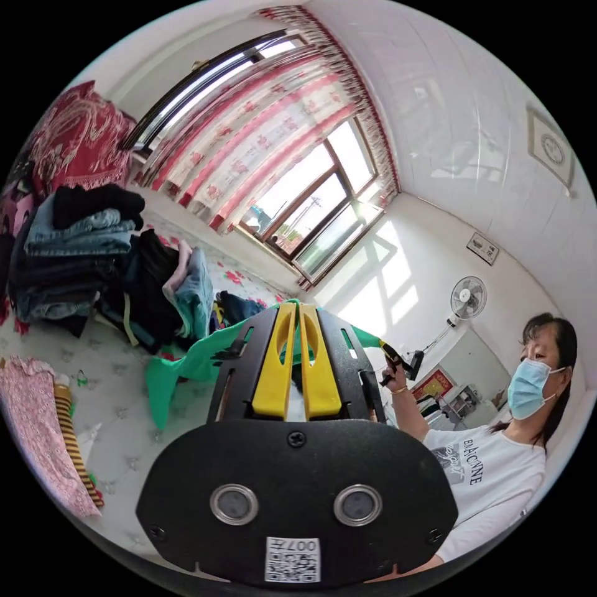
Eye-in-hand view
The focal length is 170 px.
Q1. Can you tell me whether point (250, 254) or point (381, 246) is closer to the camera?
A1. point (250, 254)

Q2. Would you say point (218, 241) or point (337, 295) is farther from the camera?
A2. point (337, 295)

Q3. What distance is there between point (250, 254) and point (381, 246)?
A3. ~1.92 metres

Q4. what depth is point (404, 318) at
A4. ~2.04 metres

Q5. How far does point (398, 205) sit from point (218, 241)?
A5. ~2.82 metres

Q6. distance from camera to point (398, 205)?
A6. ~2.42 metres

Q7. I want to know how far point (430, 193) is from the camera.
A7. ~1.91 metres

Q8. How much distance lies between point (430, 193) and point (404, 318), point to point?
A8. ~1.98 metres

